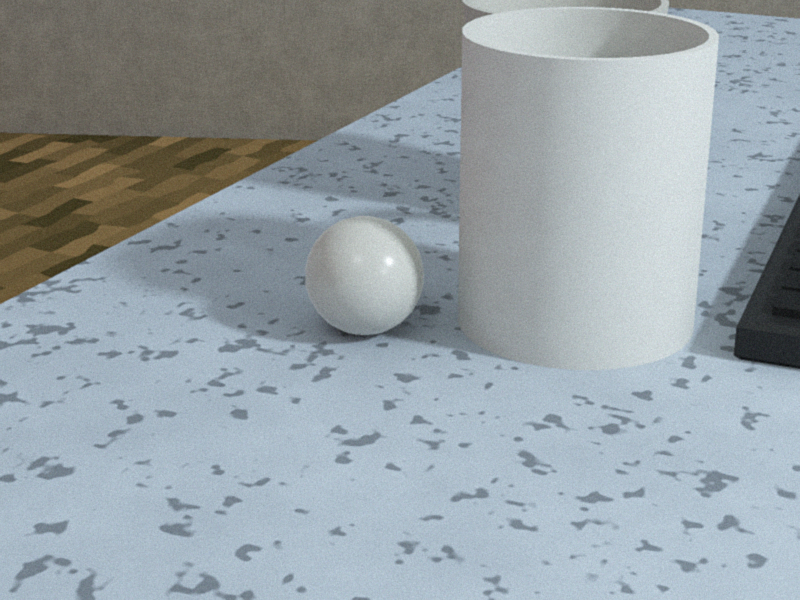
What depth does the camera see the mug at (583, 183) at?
approximately 425 mm

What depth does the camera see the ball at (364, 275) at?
approximately 451 mm

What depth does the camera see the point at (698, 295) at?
approximately 506 mm

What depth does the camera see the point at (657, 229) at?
approximately 436 mm

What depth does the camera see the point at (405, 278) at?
approximately 456 mm

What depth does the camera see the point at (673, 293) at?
approximately 450 mm

